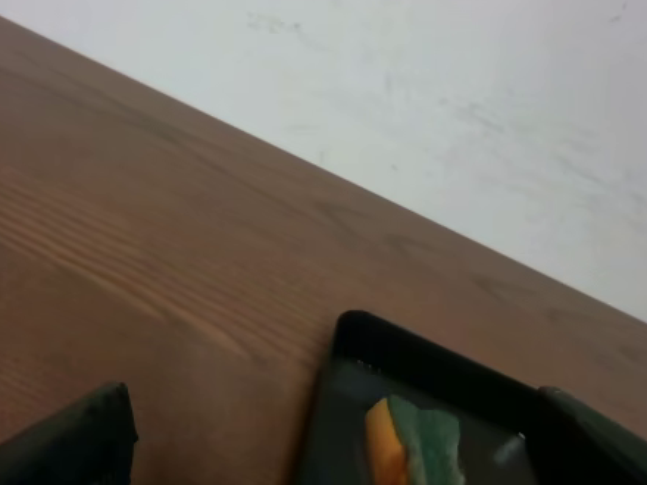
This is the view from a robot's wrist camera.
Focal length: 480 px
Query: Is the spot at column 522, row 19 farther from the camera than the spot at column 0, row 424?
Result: Yep
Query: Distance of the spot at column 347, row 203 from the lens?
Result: 0.569 meters
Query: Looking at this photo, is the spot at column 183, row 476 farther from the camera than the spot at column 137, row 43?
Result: Nope
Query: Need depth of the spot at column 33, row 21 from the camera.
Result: 0.603 meters
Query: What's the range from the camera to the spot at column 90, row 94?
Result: 0.532 meters
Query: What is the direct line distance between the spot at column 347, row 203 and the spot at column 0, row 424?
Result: 0.409 meters
